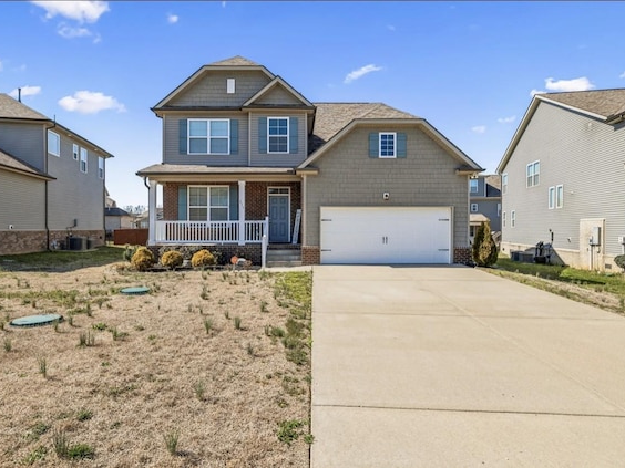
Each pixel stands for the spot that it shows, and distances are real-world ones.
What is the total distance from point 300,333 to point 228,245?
9.09m

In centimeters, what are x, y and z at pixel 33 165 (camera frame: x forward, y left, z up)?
(1884, 1466, 361)

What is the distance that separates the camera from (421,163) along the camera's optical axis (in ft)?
46.5

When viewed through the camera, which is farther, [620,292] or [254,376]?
[620,292]

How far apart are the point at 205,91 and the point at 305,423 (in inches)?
619

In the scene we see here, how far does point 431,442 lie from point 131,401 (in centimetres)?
277

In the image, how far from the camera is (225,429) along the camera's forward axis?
3.06m

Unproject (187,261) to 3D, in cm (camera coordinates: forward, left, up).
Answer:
(1328, 458, -102)

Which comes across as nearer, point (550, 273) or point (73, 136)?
point (550, 273)

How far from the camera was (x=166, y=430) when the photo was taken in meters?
3.02

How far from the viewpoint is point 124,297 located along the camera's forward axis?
26.4 feet

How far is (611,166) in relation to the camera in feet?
50.1

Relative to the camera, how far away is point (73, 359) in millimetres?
4413

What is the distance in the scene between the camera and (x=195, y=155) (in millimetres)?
15750

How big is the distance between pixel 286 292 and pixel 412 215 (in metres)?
7.48

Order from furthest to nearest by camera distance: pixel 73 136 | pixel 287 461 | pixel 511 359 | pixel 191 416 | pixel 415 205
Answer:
pixel 73 136 → pixel 415 205 → pixel 511 359 → pixel 191 416 → pixel 287 461

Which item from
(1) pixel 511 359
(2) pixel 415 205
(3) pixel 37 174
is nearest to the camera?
(1) pixel 511 359

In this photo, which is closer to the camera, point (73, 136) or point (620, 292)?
point (620, 292)

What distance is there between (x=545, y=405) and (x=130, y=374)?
4.37 metres

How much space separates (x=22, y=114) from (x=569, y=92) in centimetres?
2852

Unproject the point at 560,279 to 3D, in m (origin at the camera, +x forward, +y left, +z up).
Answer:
(12.53, -8.37, -1.54)

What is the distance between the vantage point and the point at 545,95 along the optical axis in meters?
19.3

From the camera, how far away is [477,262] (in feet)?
46.7
